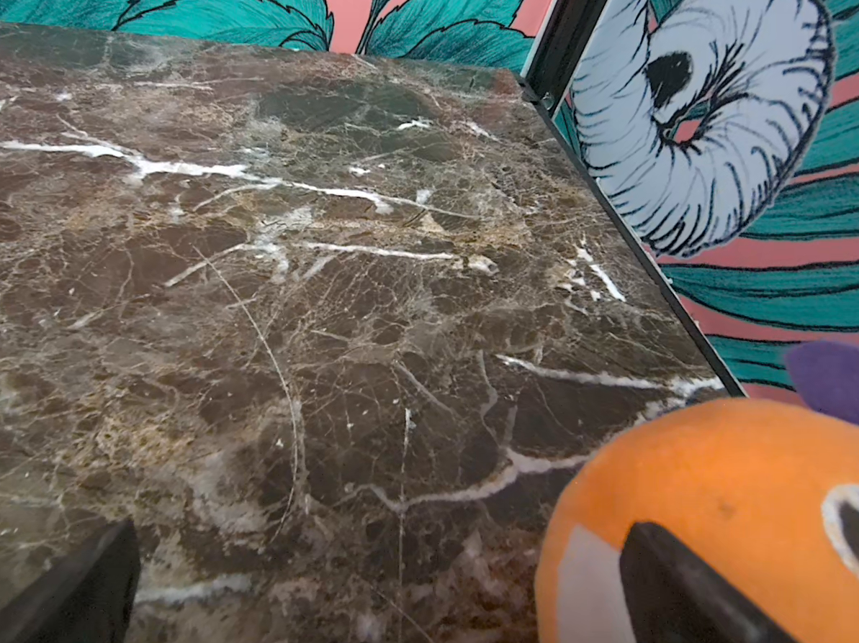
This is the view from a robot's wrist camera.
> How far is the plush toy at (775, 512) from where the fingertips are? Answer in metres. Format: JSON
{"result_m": 0.086}
